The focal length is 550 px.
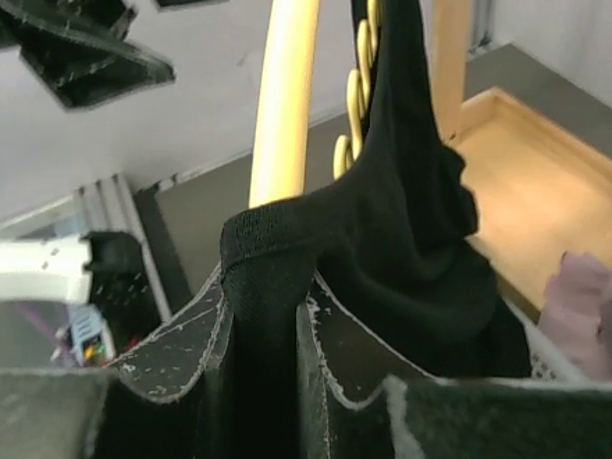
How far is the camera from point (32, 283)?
1.897 ft

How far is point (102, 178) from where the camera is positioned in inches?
36.29

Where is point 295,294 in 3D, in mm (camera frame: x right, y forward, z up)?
(-2, 108, -13)

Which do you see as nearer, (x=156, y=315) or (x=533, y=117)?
(x=156, y=315)

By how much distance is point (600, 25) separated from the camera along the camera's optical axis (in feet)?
2.65

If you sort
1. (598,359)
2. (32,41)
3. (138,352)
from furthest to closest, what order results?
1. (598,359)
2. (32,41)
3. (138,352)

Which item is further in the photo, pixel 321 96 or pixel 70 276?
pixel 321 96

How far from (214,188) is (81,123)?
0.23 m

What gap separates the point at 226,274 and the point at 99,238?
57.0 centimetres

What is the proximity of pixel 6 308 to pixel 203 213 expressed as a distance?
313 millimetres

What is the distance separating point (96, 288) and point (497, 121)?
0.64m

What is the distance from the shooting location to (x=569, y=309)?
0.61 m

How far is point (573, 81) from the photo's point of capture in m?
0.91

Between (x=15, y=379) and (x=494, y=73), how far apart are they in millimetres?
1025

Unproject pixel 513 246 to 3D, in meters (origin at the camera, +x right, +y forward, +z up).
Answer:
(0.268, 0.716, -0.022)

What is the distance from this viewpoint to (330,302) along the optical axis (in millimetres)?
110

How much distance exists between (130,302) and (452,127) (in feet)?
1.71

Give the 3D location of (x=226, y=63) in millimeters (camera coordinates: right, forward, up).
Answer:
(-132, 878, 274)

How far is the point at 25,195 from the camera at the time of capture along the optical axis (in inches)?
34.43

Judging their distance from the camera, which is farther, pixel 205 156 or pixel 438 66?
pixel 205 156

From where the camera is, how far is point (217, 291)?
0.371 feet

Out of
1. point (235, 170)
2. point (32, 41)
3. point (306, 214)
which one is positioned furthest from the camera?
point (235, 170)

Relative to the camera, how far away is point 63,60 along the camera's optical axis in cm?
32.5
